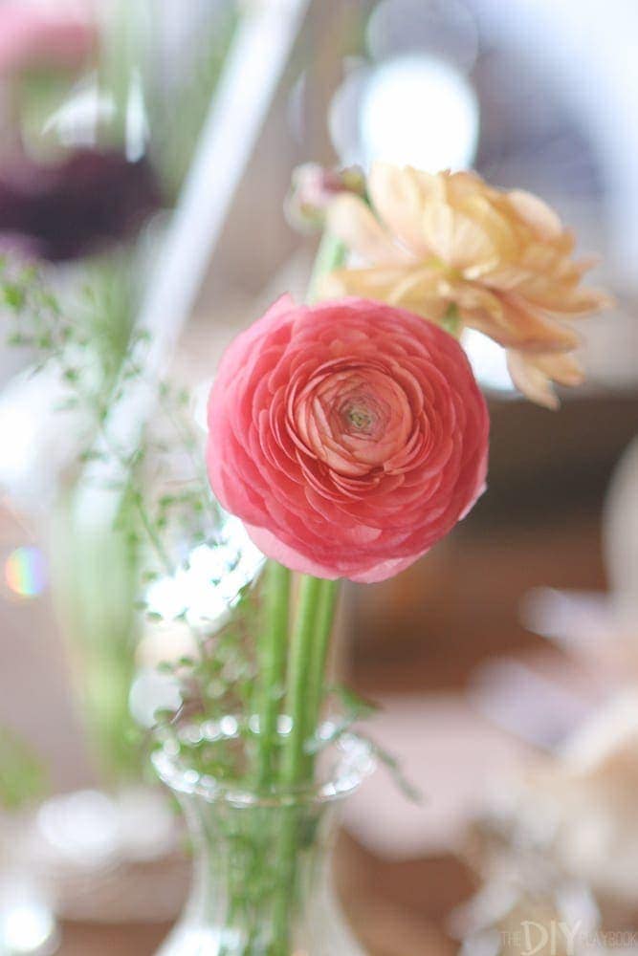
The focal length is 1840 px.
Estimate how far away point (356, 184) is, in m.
0.448
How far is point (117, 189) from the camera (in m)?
0.624
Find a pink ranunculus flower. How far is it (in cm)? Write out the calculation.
Pixel: (345, 436)
Edge pixels: (240, 335), (445, 533)
Apparent size = sqrt((445 - 240)**2 + (533 - 335)**2) = 285 px
Actual size ~ 5.8 cm
Distance from the camera = focal length * actual size / apparent size = 1840 * 5.8 / 285 = 37.4 cm
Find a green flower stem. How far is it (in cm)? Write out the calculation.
Pixel: (273, 664)
Edge pixels: (265, 785), (276, 563)
Apparent size = sqrt((276 - 265)**2 + (785 - 563)**2) = 222 px
Actual size ~ 5.2 cm
Distance from the camera = focal length * actual size / apparent size = 1840 * 5.2 / 222 = 43.1 cm
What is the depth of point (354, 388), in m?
0.377
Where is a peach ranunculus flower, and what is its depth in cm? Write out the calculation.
Pixel: (469, 266)
Edge pixels: (340, 194), (578, 337)
Apparent size = sqrt((578 - 340)**2 + (337 - 194)**2) = 278 px
Actual size ~ 6.0 cm
Distance from the camera = focal length * actual size / apparent size = 1840 * 6.0 / 278 = 39.7 cm
